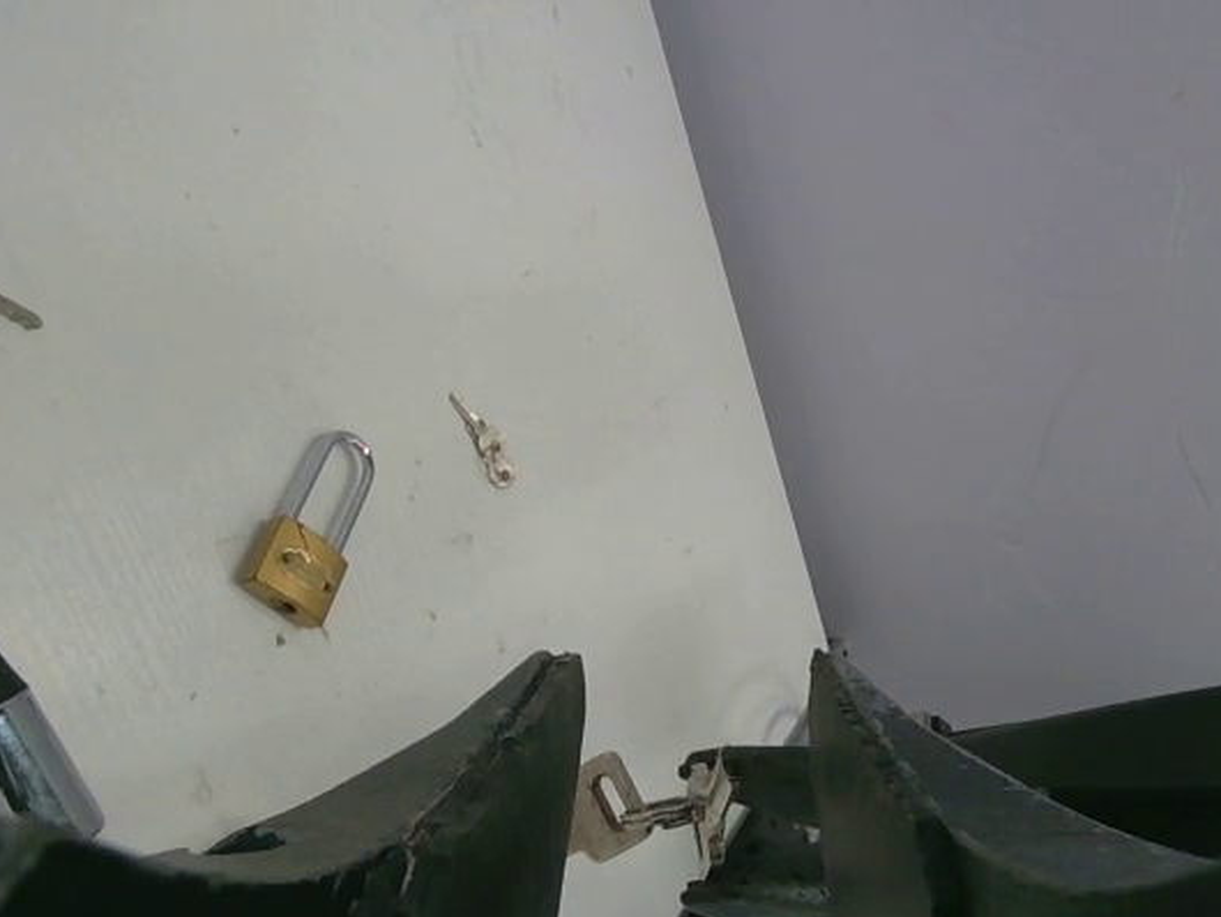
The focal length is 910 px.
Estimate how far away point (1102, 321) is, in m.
0.660
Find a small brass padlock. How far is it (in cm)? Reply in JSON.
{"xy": [293, 570], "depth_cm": 29.1}
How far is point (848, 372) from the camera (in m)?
0.737
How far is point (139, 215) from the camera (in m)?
0.275
